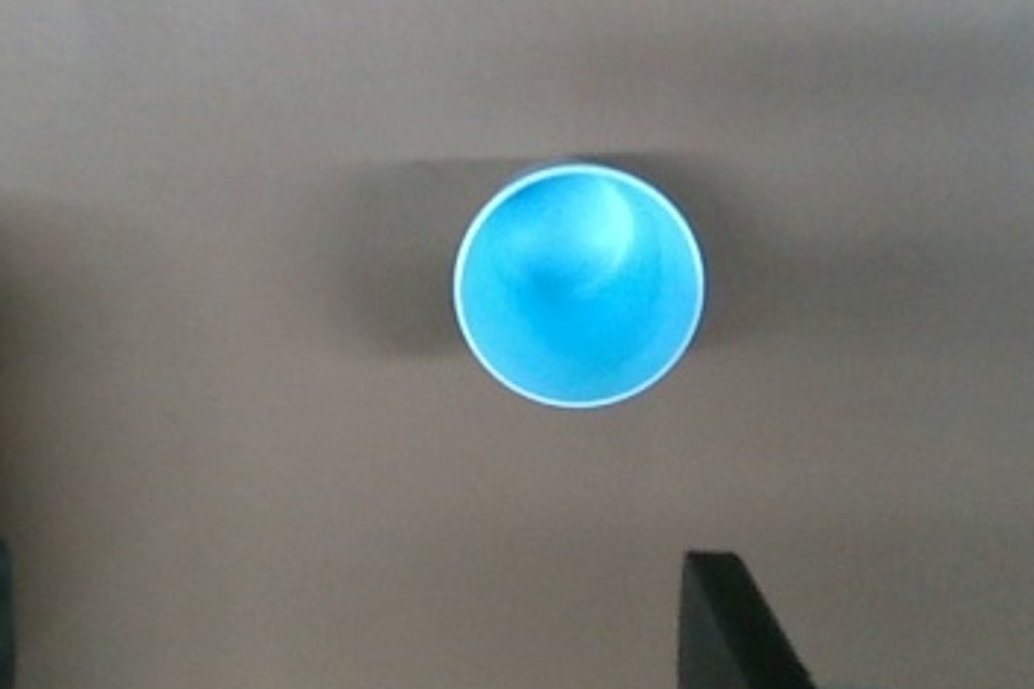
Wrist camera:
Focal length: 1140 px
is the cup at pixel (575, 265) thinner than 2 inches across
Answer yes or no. no
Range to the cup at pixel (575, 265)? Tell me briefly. 17.0 inches or so.
